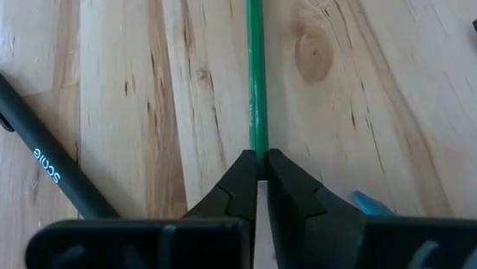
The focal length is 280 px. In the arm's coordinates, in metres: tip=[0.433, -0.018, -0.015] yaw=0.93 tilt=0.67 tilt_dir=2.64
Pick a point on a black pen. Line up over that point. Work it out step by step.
Black pen: pixel (43, 157)
Where the gripper would land: (263, 166)
Gap right in the picture ≈ -0.090 m
Gap up in the picture ≈ 0.002 m
Picture right, in the arm's axes = (cos(yaw), sin(yaw)) = (cos(0.93), sin(0.93)) = (0.598, 0.802)
Picture up, in the arm's axes = (-sin(yaw), cos(yaw)) = (-0.802, 0.598)
Move = gap right * picture right + gap up * picture up = -0.090 * (0.598, 0.802) + 0.002 * (-0.802, 0.598) = (-0.055, -0.071) m
Target = tip + move = (0.433, -0.018) + (-0.055, -0.071) = (0.378, -0.089) m
Length of the move = sqrt((-0.055)^2 + (-0.071)^2) = 0.090 m
Lined up before the move (within 0.02 m)? 0.090 >= 0.02, so no
